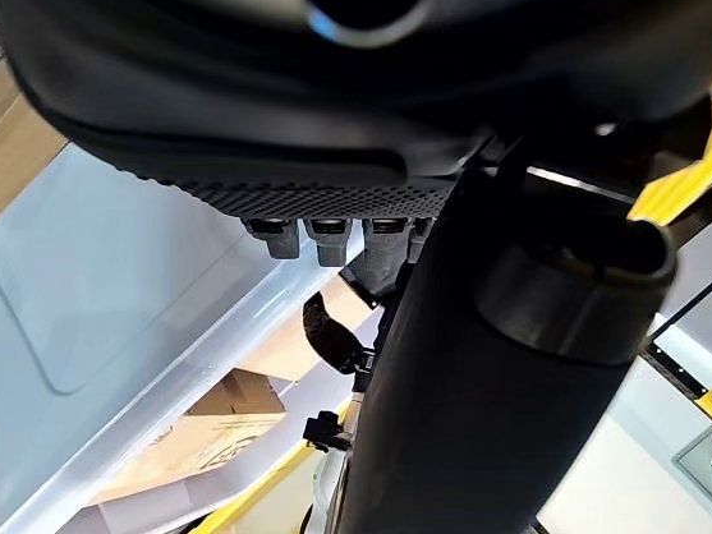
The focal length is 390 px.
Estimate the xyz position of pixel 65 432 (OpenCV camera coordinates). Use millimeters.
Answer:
(-191, 109, 249)

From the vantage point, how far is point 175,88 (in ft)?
0.162

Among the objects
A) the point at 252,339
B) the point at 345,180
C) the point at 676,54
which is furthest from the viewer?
the point at 252,339

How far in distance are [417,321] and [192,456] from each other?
0.492 metres

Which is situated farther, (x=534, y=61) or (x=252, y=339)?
(x=252, y=339)

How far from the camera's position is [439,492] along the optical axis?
0.217 feet

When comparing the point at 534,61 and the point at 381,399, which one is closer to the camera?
the point at 534,61

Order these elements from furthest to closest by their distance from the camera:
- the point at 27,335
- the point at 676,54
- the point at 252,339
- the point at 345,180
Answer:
1. the point at 27,335
2. the point at 252,339
3. the point at 345,180
4. the point at 676,54

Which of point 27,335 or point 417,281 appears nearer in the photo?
point 417,281

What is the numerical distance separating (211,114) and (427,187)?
0.116ft

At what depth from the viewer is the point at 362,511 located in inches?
3.00

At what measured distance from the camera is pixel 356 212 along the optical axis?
0.299 ft

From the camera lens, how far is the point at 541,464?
5.9 cm

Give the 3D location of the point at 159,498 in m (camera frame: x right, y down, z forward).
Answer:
(-0.232, 0.273, 0.440)

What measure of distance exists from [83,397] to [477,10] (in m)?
0.306

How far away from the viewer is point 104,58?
47 mm

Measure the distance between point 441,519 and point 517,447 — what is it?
0.023 meters

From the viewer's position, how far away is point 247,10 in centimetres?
4.2

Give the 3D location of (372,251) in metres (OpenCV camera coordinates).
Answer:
(0.006, -0.006, 0.151)

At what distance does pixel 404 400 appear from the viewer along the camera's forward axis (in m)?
0.063

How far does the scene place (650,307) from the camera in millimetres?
49

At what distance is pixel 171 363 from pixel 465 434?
219mm

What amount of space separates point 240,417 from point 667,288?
1.527 feet
